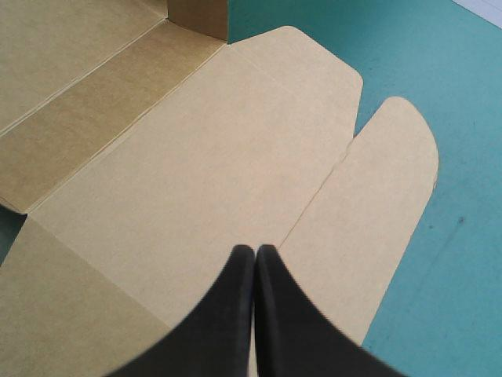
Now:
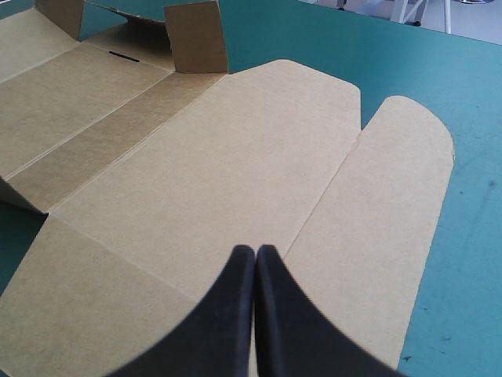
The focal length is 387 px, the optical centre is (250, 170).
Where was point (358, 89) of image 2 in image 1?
[361, 81]
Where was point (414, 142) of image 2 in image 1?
[401, 160]
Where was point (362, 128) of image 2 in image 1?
[355, 135]
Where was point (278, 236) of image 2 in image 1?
hidden
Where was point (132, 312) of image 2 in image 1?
[111, 331]
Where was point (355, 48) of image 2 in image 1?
[368, 18]
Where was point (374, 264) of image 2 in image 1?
[335, 299]
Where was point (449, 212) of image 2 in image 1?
[414, 248]
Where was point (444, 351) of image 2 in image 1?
out of view
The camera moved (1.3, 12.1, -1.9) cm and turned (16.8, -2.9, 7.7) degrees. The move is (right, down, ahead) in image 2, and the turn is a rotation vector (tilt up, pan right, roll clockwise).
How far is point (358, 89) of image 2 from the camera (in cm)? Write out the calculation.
In image 1: (361, 81)
Lens distortion: small
Without the rotation = (361, 81) rotated by (-16.8, 2.9, -7.7) degrees = (374, 180)
Parallax in y = 180 - 89 = 91 px
Pixels from centre = 180 - 170 = 10 px
Depth = (focal length * move down - pixels from centre * move ahead) / parallax = (387 * 12.1 - 10 * (-1.9)) / 91 = (4682.7 - (-19)) / 91 = 4701.7 / 91 = 51.7 cm
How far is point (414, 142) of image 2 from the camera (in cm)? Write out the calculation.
In image 1: (401, 160)
Lens distortion: small
Without the rotation = (401, 160) rotated by (-16.8, 2.9, -7.7) degrees = (434, 254)
Parallax in y = 254 - 142 = 112 px
Pixels from centre = 254 - 170 = 84 px
Depth = (focal length * move down - pixels from centre * move ahead) / parallax = (387 * 12.1 - 84 * (-1.9)) / 112 = (4682.7 - (-159.6)) / 112 = 4842.3 / 112 = 43.2 cm
